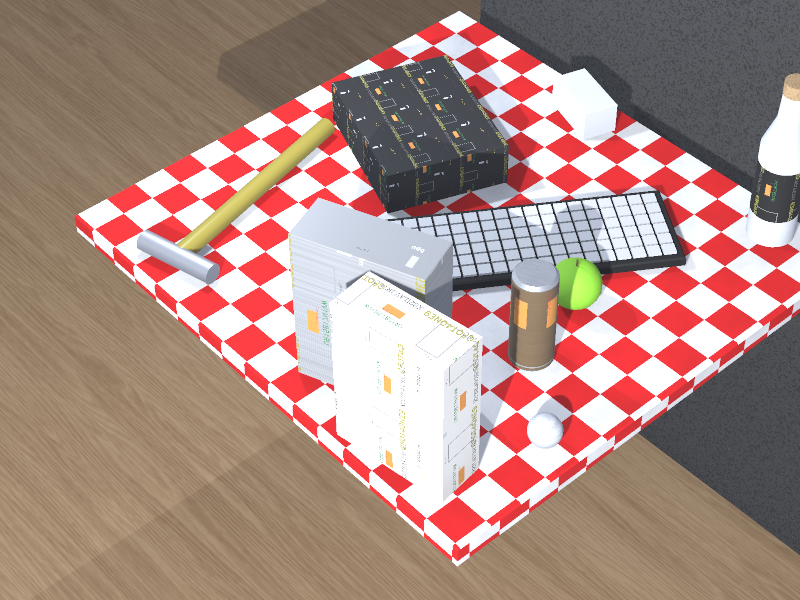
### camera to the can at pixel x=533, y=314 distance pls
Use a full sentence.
Judging by eye, the can at pixel x=533, y=314 is 6.2 ft from the camera.

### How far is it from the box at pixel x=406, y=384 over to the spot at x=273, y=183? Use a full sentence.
The segment joining the box at pixel x=406, y=384 and the spot at x=273, y=183 has a length of 1.7 ft.

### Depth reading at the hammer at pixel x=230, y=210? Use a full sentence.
The distance from the camera to the hammer at pixel x=230, y=210 comes out to 7.0 ft.

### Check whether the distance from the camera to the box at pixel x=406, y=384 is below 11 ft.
Yes

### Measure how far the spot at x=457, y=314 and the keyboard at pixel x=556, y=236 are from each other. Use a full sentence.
The distance of the spot at x=457, y=314 from the keyboard at pixel x=556, y=236 is about 0.6 ft.

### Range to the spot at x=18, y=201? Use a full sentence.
Judging by eye, the spot at x=18, y=201 is 10.4 ft from the camera.

